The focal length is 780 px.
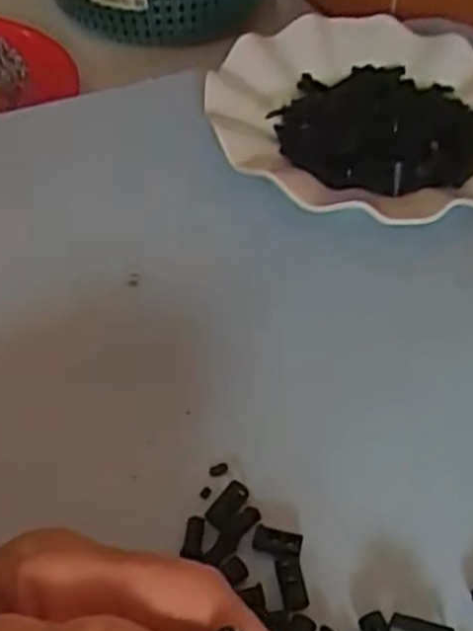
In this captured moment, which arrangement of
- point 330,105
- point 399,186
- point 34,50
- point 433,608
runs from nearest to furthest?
point 433,608 < point 399,186 < point 330,105 < point 34,50

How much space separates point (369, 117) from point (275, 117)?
0.05m

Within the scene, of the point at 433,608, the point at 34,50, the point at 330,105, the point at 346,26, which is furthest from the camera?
the point at 34,50

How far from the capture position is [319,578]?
0.27 metres

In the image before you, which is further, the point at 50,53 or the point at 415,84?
the point at 50,53

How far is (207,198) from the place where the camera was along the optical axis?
414 mm

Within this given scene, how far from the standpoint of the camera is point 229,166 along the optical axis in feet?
1.34

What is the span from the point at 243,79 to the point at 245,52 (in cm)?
1.7

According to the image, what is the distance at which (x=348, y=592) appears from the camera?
0.27 m

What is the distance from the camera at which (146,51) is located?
666mm

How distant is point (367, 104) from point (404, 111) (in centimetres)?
2.9

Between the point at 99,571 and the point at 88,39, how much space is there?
0.59 meters

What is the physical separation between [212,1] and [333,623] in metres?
0.49

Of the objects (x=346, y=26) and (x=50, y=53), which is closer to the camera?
(x=346, y=26)

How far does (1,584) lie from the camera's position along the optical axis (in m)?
0.20

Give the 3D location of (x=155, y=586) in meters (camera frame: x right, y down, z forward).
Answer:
(-0.021, 0.069, 0.196)

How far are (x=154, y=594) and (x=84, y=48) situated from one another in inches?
24.19

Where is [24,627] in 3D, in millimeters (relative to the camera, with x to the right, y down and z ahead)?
(-50, 74, 183)

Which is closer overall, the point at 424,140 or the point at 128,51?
the point at 424,140

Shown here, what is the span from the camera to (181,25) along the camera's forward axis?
62.5cm

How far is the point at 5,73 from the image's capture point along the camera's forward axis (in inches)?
24.70

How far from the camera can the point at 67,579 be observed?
19.7 centimetres

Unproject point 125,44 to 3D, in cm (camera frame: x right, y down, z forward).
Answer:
(-8.9, -21.7, 66.0)
